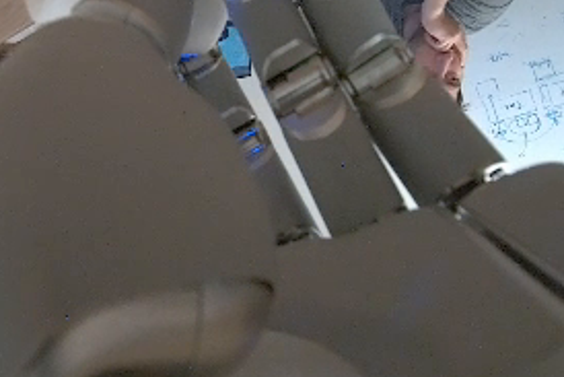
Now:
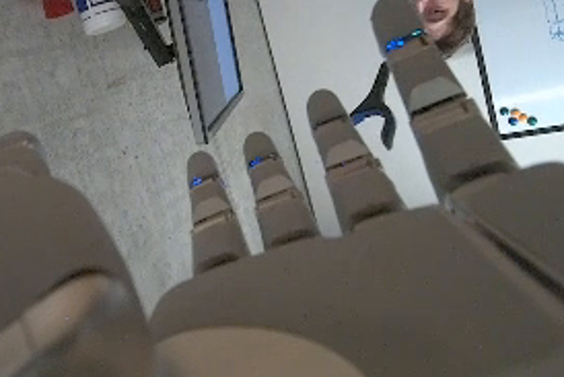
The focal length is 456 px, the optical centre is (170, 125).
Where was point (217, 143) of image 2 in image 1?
hidden
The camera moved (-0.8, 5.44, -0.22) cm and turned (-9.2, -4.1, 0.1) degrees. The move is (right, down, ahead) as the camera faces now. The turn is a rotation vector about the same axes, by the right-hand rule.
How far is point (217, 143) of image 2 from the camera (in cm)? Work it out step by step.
Match in image 1: hidden, so can't triangulate
Depth by eye ~ 186.3 cm
